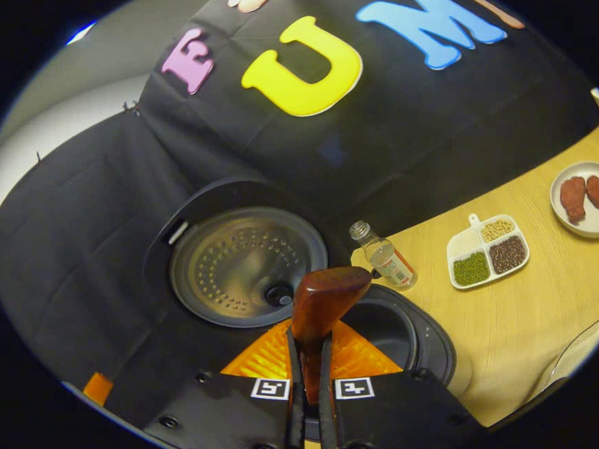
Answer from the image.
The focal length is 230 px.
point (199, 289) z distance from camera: 25.7 centimeters.
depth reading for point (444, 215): 51.8 centimeters.
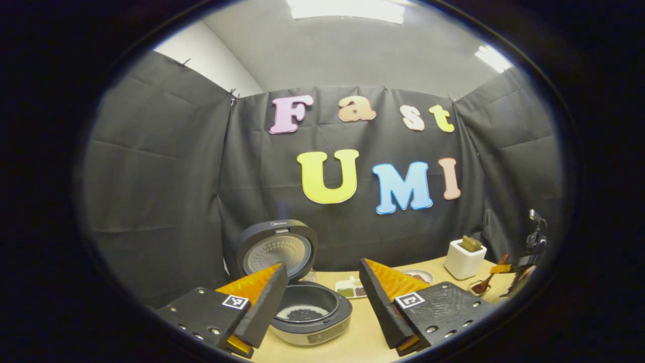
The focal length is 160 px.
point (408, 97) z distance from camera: 101.3 centimeters.
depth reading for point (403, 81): 198.7 centimeters.
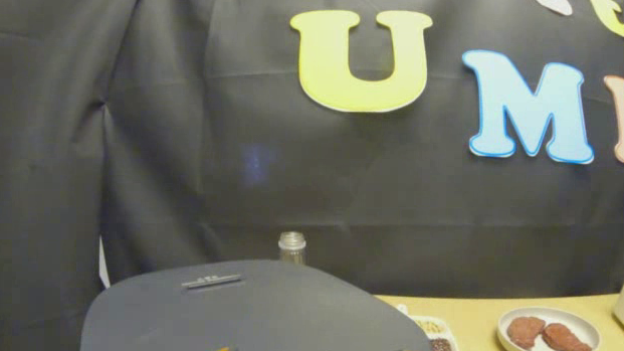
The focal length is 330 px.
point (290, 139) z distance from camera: 74.8 centimeters.
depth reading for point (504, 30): 69.1 centimeters.
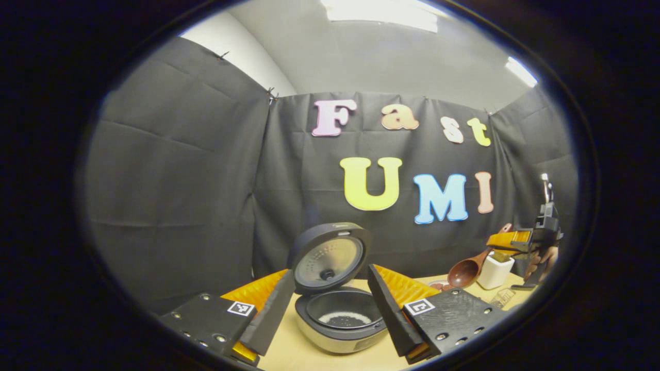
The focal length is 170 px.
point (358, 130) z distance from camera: 100.1 centimeters.
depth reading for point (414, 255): 78.5 centimeters.
